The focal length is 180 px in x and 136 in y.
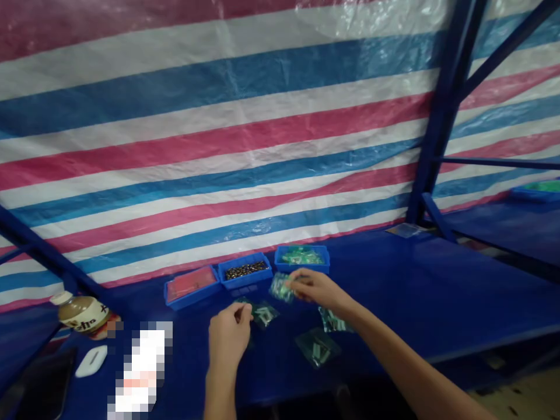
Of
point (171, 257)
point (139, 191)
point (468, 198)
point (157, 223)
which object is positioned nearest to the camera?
point (139, 191)

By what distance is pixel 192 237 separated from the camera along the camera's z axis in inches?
23.81

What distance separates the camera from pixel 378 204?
67.8 cm

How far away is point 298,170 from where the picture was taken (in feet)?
1.789

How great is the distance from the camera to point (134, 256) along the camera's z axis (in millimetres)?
550

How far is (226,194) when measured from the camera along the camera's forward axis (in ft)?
1.774

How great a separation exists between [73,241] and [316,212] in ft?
2.549

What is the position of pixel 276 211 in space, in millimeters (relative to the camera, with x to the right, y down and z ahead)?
(-16, 7, 657)

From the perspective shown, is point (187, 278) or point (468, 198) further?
point (468, 198)

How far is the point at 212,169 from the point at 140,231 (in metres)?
0.365

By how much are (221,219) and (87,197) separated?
38.5 cm

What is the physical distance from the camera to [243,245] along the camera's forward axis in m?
0.636

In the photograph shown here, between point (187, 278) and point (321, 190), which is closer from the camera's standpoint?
point (187, 278)

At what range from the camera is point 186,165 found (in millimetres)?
436

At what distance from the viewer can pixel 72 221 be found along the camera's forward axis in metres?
0.421

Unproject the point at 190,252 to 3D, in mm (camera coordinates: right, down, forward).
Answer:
(-320, 203, 608)

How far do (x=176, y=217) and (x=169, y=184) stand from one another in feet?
0.492

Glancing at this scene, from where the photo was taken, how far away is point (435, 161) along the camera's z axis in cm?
62.4

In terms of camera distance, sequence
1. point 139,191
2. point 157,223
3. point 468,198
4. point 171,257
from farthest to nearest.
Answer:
point 468,198, point 171,257, point 157,223, point 139,191

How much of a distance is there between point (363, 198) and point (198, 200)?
546mm

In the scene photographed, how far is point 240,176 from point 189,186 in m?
0.154

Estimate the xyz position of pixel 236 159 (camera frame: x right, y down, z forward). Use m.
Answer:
(-0.110, -0.169, 0.452)

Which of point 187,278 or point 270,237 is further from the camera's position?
point 270,237
